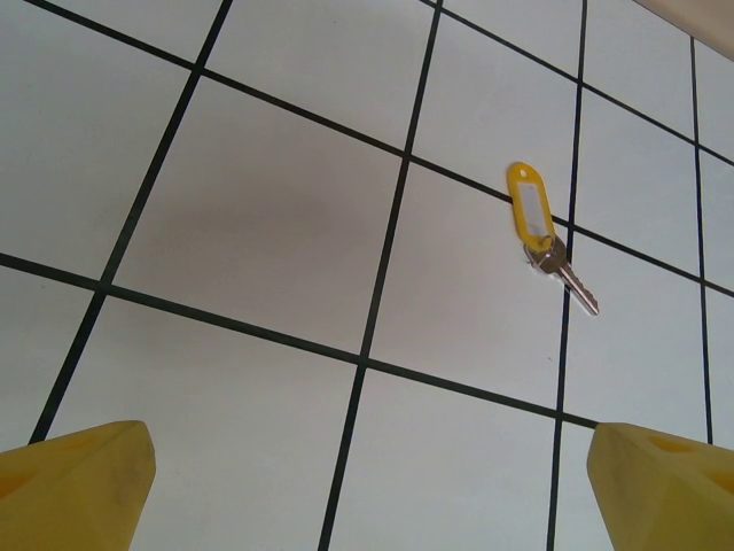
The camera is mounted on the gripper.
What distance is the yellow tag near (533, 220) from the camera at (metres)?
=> 0.234 m
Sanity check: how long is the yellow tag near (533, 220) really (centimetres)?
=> 4.9 cm
